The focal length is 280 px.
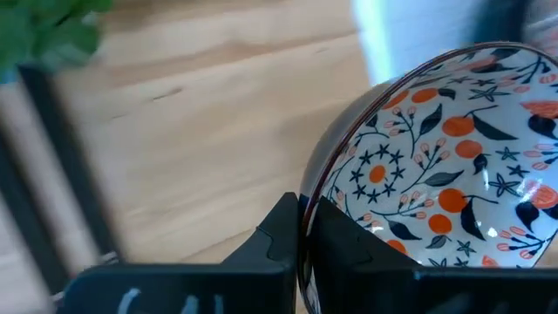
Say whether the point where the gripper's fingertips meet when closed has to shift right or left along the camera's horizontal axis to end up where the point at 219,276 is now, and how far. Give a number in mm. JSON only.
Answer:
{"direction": "left", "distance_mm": 18}

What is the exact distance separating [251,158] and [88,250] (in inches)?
8.12

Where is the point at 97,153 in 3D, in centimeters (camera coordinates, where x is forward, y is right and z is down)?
(30.4, -20.0, -0.7)

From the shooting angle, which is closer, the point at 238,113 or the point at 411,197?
the point at 411,197

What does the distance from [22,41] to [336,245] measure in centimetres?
33.6

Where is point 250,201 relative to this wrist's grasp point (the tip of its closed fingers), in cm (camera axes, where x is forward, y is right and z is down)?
(25.5, -5.0, 3.6)

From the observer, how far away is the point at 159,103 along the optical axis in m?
0.319

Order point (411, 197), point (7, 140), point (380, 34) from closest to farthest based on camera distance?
point (411, 197)
point (7, 140)
point (380, 34)

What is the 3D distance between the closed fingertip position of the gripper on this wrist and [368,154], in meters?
0.047

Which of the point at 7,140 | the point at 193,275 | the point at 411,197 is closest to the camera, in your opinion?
the point at 193,275

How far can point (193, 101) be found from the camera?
331mm

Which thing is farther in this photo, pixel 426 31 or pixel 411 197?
pixel 426 31

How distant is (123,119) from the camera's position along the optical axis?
0.309m

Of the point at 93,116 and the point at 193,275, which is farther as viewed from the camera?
the point at 93,116

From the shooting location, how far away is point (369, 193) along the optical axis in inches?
5.59

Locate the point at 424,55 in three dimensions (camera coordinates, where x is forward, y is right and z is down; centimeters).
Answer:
(43.5, 22.2, -16.2)

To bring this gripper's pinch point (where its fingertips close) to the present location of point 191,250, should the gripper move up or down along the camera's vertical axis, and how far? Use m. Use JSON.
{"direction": "down", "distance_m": 0.093}

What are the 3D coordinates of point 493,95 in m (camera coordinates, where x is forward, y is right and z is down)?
(0.131, 0.099, -0.030)

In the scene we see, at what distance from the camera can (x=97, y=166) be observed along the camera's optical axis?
1.000ft

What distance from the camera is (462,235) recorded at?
147 mm

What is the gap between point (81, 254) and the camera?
300mm

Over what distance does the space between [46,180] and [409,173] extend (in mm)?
336

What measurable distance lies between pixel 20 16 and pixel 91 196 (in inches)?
6.87

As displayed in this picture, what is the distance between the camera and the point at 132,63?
307mm

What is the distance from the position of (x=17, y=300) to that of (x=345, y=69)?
0.461 metres

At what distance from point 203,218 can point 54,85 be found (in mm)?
210

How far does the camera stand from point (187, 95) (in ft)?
1.077
